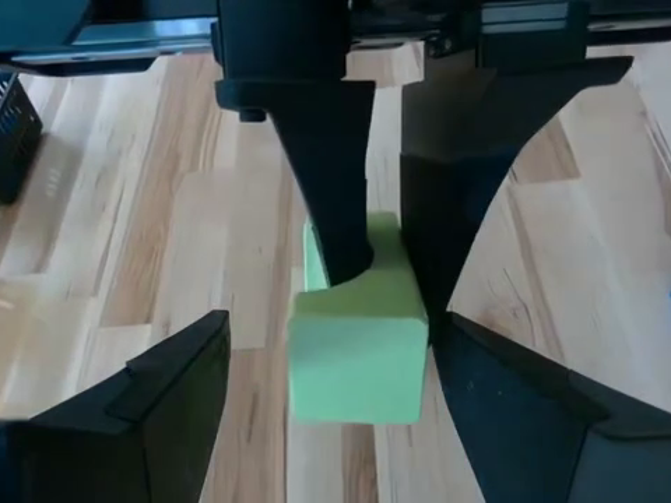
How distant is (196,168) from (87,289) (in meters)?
0.12

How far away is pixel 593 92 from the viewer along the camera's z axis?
1.018 ft

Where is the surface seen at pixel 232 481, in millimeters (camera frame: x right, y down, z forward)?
(-52, 116, 223)

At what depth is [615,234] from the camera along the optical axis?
10.20 inches

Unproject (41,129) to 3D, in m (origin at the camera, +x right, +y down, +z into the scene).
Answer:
(-0.259, -0.108, 0.377)

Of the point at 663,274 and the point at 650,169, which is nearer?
the point at 663,274

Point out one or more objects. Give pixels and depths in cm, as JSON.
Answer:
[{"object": "green block", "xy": [359, 355], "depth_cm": 10.2}]

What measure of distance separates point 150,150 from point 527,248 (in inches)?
11.05

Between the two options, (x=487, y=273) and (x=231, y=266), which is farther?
(x=231, y=266)

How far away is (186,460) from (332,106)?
6.8cm

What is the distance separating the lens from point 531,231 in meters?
0.27

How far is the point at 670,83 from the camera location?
0.30m

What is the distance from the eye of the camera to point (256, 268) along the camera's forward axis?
0.28 metres

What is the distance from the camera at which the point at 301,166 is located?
0.305 ft

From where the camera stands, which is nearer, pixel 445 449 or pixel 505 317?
pixel 445 449

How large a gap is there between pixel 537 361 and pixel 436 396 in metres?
0.16

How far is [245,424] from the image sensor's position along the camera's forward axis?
23.6 centimetres

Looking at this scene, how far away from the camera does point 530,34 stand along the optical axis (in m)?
0.08
